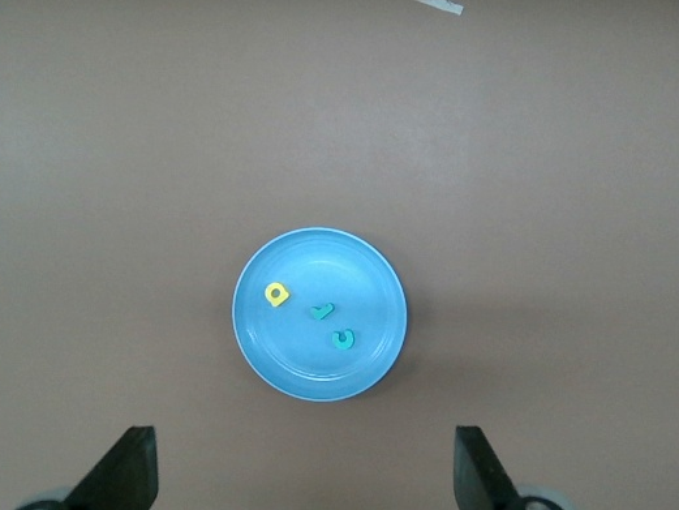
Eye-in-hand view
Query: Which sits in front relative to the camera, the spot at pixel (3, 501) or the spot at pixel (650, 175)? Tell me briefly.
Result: The spot at pixel (650, 175) is closest.
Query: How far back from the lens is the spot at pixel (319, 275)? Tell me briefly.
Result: 58.6cm from the camera.
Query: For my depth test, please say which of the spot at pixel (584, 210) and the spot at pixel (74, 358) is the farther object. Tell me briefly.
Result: The spot at pixel (74, 358) is deeper.
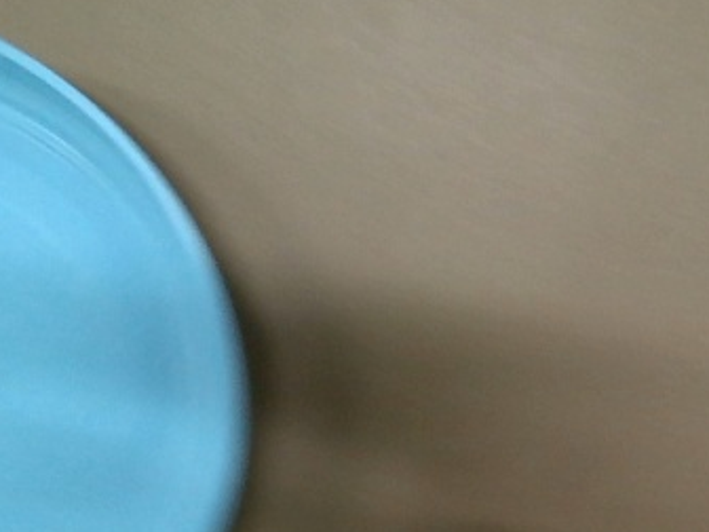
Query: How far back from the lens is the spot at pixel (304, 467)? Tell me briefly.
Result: 24.4cm from the camera.
